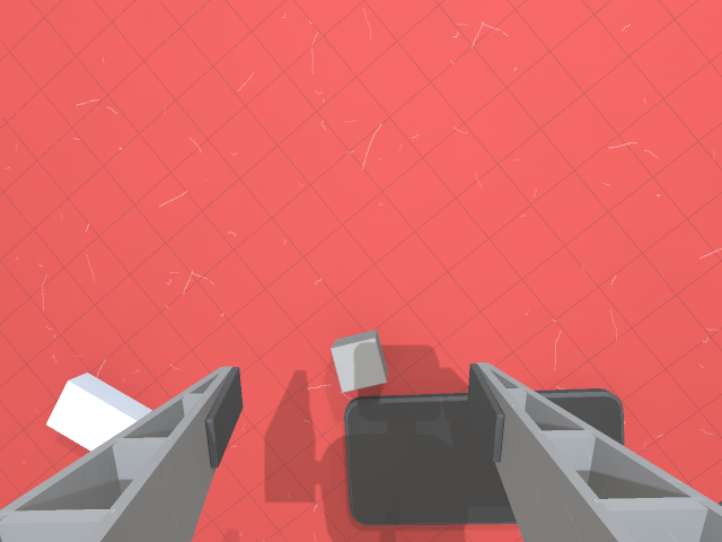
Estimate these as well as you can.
Prompt: Tell me how far into the scene the cube @ 359,361 sits, measured from the camera. [centimeters] Round it. Digits only.
Response: 22

Prompt: Tell me how far into the scene the phone @ 440,456 sits, measured from the camera. [centimeters] Round it. Digits only.
Response: 23

Prompt: Tell me how far into the scene the block @ 94,411 sits, measured from the camera. [centimeters] Round it. Digits only.
Response: 24

Prompt: Tell me how far into the scene point 288,16 sits, measured from the camera. [centimeters] Round it. Digits only.
Response: 23

